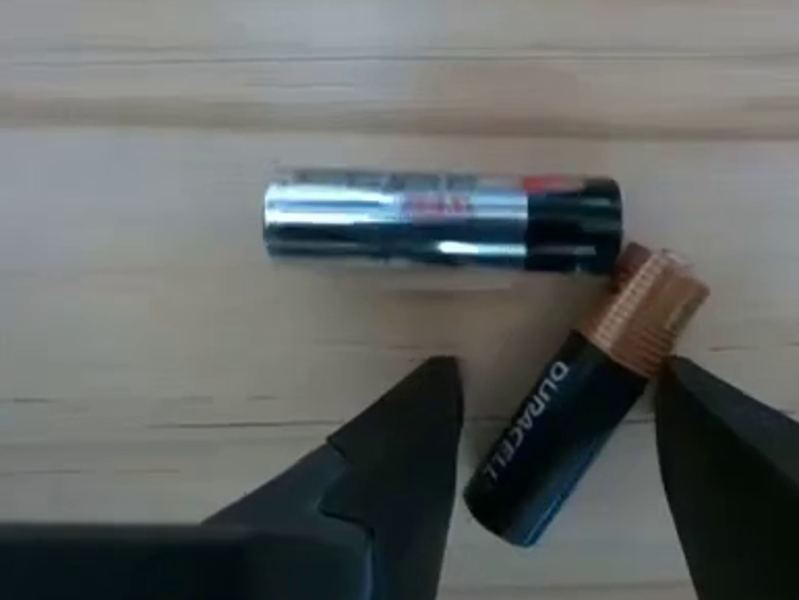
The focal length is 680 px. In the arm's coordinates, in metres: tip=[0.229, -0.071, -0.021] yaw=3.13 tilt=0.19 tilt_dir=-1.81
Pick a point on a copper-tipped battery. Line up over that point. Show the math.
Copper-tipped battery: at (605, 365)
Going straight down, the gripper lands at: (551, 393)
Offset right in the picture: about 0.005 m
Offset up in the picture: about 0.010 m
Picture right, in the arm's axes = (cos(yaw), sin(yaw)) = (cos(3.13), sin(3.13)) = (-1.000, 0.012)
Picture up, in the arm's axes = (-sin(yaw), cos(yaw)) = (-0.012, -1.000)
Move = offset right * picture right + offset up * picture up = 0.005 * (-1.000, 0.012) + 0.010 * (-0.012, -1.000) = (-0.005, -0.010) m
Target = tip + move = (0.229, -0.071) + (-0.005, -0.010) = (0.224, -0.081) m
Distance to move = sqrt((-0.005)^2 + (-0.010)^2) = 0.011 m
Lined up already (within 0.02 m)? 0.011 < 0.02, so yes
